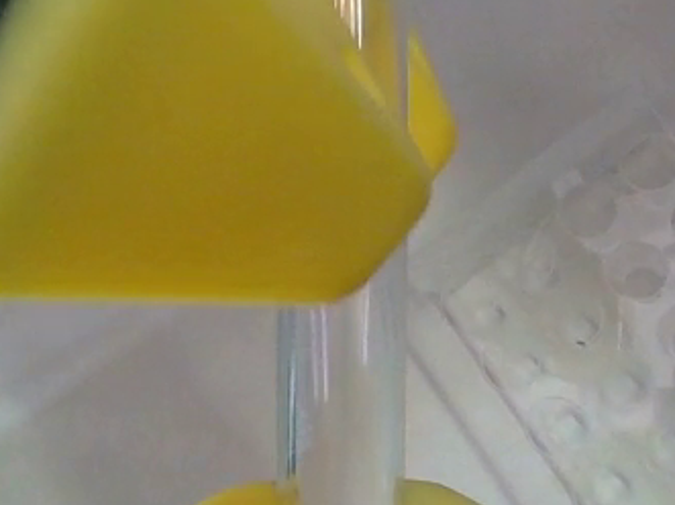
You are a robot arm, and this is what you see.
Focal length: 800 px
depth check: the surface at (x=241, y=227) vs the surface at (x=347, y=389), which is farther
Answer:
surface at (x=347, y=389)
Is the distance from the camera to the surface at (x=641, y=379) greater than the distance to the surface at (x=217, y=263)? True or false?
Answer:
True.
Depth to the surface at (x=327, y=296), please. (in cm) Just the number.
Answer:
7.3
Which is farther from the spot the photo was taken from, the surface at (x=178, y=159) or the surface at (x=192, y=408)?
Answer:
surface at (x=192, y=408)
